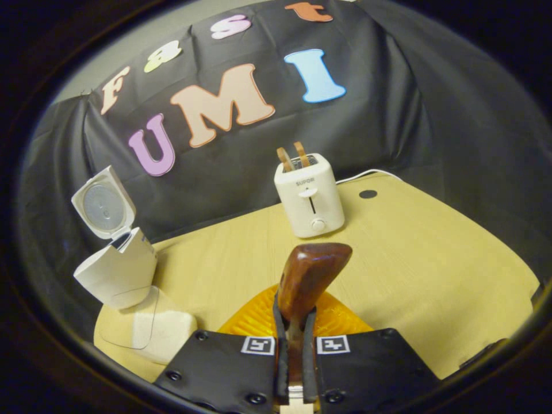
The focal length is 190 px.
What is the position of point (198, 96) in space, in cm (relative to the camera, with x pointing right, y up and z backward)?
(-32.4, 49.8, -57.2)

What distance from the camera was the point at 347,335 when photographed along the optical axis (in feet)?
0.20

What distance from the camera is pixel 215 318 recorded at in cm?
27.4

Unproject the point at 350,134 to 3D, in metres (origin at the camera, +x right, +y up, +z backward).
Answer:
(0.259, 0.298, -0.579)

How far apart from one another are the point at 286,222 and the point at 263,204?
0.839 feet

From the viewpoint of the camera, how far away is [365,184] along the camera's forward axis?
0.56 metres

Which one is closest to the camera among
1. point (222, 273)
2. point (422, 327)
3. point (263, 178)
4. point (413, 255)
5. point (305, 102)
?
point (422, 327)

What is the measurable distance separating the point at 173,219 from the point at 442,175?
1.26 metres

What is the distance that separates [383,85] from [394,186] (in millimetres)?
468

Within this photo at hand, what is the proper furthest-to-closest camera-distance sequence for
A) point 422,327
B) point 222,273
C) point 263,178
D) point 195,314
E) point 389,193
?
point 263,178, point 389,193, point 222,273, point 195,314, point 422,327

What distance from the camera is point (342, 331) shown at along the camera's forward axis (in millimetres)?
71

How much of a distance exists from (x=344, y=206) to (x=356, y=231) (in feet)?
0.43

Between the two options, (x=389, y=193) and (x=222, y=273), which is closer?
(x=222, y=273)

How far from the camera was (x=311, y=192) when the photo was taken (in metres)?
0.35

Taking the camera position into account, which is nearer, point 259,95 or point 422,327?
point 422,327

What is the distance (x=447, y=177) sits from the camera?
0.51 metres

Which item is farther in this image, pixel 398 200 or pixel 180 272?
pixel 180 272

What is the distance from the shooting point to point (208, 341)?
5.9 cm

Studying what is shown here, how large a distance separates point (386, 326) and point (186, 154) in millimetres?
852

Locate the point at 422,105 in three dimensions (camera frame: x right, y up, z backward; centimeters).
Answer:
(58.6, 49.0, -46.6)

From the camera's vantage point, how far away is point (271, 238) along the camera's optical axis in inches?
18.94

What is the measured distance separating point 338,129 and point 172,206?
80.3cm

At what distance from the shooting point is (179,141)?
25.87 inches
